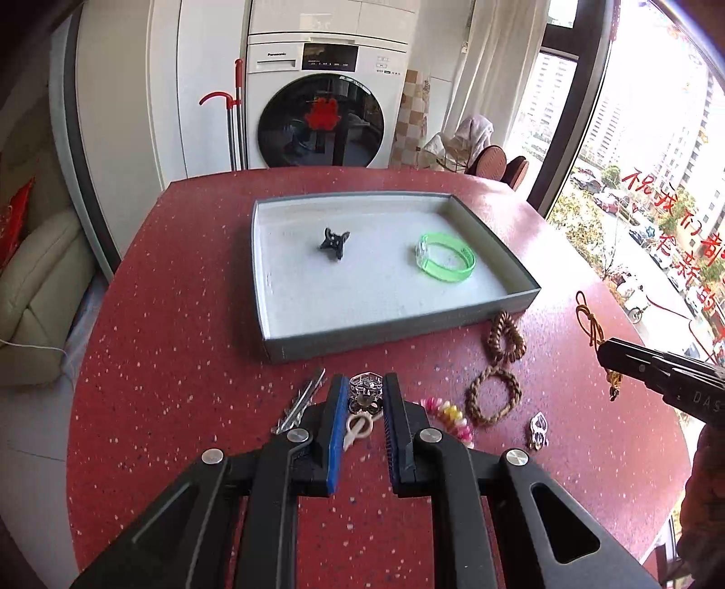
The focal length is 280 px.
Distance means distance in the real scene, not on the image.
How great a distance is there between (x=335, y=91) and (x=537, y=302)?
0.978 meters

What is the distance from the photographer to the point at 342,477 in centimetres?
16.4

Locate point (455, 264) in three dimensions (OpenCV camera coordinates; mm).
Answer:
(108, -54, 321)

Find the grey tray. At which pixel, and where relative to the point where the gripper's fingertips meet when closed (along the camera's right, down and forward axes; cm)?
(290, 345), offset (-5.4, -0.9, 6.6)

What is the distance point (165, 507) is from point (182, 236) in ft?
1.184

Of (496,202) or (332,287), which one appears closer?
(332,287)

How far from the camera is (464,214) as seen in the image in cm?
37.5

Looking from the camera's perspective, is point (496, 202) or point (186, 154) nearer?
point (496, 202)

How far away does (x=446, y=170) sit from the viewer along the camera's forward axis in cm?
88.6

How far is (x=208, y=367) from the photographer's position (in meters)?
0.201

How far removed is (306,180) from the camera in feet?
1.422

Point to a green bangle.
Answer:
(447, 257)

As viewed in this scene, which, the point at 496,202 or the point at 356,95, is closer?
the point at 496,202

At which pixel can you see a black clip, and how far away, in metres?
(334, 243), 0.295 metres

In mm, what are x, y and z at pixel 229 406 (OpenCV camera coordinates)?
(-103, 73, 184)

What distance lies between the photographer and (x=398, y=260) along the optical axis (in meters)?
0.312

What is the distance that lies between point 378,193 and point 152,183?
2.397 feet

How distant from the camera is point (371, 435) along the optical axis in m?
0.187

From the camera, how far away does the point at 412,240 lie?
0.343 meters

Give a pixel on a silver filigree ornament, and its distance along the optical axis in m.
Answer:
(364, 385), 0.128 m

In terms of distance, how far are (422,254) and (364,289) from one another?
0.276 ft
